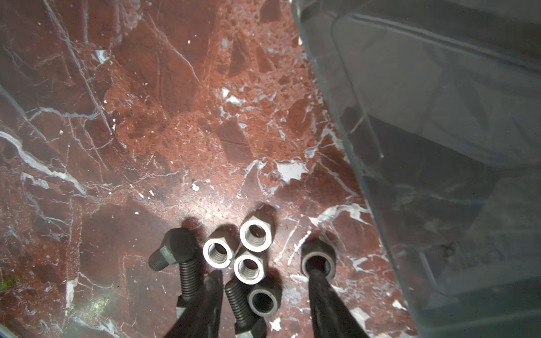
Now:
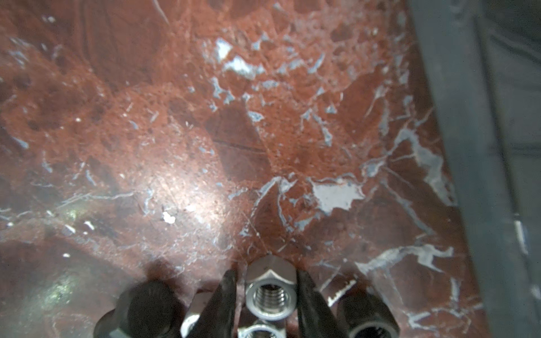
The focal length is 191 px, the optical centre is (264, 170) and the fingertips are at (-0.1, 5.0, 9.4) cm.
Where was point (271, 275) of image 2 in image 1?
[254, 218]
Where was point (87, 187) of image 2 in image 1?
[153, 169]
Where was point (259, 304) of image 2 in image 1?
[248, 240]
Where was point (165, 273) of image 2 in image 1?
[191, 225]
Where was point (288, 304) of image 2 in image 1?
[266, 240]
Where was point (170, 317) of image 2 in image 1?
[192, 251]
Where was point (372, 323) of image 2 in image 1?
[316, 252]
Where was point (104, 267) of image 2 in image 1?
[156, 221]
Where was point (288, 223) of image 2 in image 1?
[264, 189]
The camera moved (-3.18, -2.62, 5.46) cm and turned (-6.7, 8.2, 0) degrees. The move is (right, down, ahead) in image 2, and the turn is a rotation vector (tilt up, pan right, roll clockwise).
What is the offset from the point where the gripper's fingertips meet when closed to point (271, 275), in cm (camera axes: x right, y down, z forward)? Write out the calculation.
Match in image 1: (254, 218)
Lens distortion: small
With the camera's turn undone = (254, 218) rotated by (6.7, -8.2, 0) degrees = (227, 195)
Shift in y = 195 - 275 = -80 px
Pixels from centre = 195 - 170 = 25 px
Depth = (focal length * move down - pixels from centre * move ahead) / shift = (191 * (-2.62) - 25 * 5.46) / (-80) = (-500.42 - 136.5) / (-80) = -636.92 / (-80) = 8.0 cm
Right of the camera ≈ 0.3 cm
Down from the camera ≈ 4.1 cm
Offset = (right, down, depth) - fingertips = (0.3, 4.1, 8.0) - (-0.1, 5.0, 9.4) = (0.4, -0.9, -1.4) cm
Is that point where the fingertips would close? maybe
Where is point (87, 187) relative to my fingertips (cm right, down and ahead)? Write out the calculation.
Match in image 1: (153, 169)
Lens distortion: small
With the camera's turn undone = (153, 169) rotated by (6.7, -8.2, 0) degrees = (112, 145)
Shift in y = 145 - 187 = -42 px
Pixels from centre = 145 - 170 = -25 px
Depth = (focal length * move down - pixels from centre * move ahead) / shift = (191 * (-2.62) - (-25) * 5.46) / (-42) = (-500.42 - (-136.5)) / (-42) = -363.92 / (-42) = 8.7 cm
Right of the camera = (x - centre x) * depth / focal length = (87 - 264) * 8.7 / 191 = -8.1 cm
Down from the camera = (y - centre y) * depth / focal length = (187 - 170) * 8.7 / 191 = 0.8 cm
Offset = (right, down, depth) - fingertips = (-8.1, 0.8, 8.7) - (-0.1, 5.0, 9.4) = (-8.0, -4.2, -0.7) cm
Is that point where the fingertips would close? no
